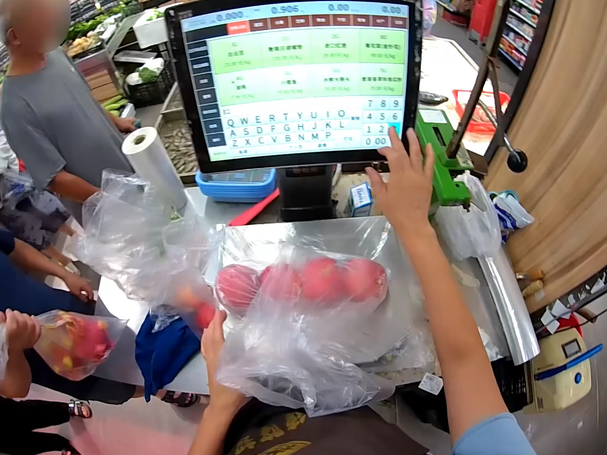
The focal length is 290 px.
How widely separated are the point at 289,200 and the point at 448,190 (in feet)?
1.122

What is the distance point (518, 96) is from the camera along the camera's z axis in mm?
549

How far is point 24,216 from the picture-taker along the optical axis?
3.454 ft

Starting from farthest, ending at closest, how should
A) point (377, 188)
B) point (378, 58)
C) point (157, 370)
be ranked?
point (157, 370), point (377, 188), point (378, 58)

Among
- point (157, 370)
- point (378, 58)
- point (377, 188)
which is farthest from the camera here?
point (157, 370)

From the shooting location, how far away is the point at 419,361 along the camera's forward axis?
45.3 centimetres

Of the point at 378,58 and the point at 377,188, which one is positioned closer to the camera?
the point at 378,58

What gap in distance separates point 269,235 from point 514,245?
2.220 ft

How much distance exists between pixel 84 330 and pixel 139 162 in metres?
0.424

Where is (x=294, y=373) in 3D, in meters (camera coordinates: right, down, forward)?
(-0.008, 0.160, 0.293)

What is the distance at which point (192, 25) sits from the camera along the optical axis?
0.295 m

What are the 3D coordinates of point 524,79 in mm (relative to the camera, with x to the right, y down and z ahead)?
(563, -358, 506)

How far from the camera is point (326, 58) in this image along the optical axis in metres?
0.347

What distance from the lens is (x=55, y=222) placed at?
130.7cm

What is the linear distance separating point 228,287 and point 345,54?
38.6cm

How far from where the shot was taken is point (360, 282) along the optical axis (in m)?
0.438

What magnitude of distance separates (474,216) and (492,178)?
0.618ft

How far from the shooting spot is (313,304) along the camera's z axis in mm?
365

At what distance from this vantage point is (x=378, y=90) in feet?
1.246

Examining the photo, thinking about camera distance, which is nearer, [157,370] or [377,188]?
[377,188]

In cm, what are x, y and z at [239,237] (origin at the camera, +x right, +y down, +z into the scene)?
(-13.0, 2.0, 59.1)

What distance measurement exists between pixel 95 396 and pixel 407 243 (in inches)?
41.38
